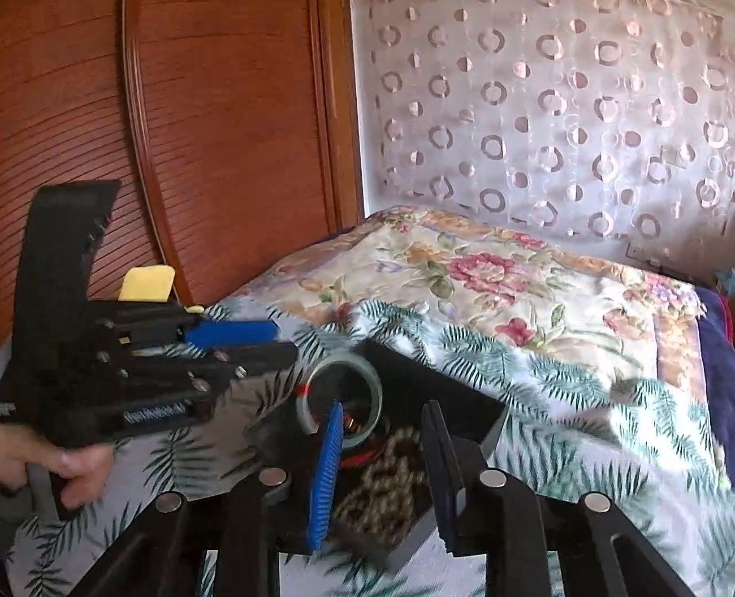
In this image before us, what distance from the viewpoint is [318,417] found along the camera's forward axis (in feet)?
0.832

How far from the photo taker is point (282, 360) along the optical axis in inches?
7.62

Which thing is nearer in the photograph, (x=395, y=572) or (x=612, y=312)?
(x=395, y=572)

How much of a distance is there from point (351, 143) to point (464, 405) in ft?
7.022

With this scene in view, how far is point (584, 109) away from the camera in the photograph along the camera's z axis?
1.332 m

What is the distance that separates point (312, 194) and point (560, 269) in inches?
36.66

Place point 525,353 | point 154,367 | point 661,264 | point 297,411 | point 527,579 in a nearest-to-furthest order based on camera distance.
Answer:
point 527,579
point 154,367
point 297,411
point 525,353
point 661,264

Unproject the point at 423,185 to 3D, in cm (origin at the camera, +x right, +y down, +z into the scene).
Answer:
(34.6, -71.8, 211.5)

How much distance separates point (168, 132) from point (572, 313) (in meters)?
1.189

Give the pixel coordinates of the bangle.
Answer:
[344,391]

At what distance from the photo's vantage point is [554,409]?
1.810 ft

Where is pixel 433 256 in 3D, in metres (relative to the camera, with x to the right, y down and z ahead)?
(0.217, -0.139, 1.140)

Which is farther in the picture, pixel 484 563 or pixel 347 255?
pixel 347 255

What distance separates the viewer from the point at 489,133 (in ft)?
5.613

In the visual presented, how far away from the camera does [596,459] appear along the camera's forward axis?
0.208 meters

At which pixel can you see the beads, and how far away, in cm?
(384,487), 20.5 cm

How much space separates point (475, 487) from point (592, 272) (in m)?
1.192

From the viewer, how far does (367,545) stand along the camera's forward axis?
0.455 ft

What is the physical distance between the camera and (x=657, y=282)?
2.995 ft
